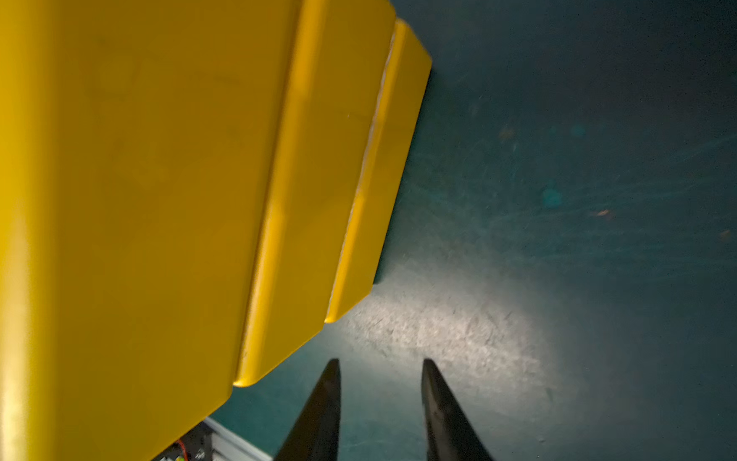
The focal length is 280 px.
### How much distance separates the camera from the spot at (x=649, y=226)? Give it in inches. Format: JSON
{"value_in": 7.2}

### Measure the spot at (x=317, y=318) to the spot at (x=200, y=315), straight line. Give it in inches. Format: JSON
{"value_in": 3.6}

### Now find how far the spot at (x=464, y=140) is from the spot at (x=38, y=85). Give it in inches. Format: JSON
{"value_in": 9.0}

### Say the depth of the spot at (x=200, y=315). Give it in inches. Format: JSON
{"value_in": 4.3}

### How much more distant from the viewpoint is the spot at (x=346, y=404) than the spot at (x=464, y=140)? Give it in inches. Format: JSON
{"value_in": 3.4}

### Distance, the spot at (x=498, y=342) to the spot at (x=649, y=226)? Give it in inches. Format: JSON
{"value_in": 5.0}

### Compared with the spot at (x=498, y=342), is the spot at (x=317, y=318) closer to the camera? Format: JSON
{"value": true}

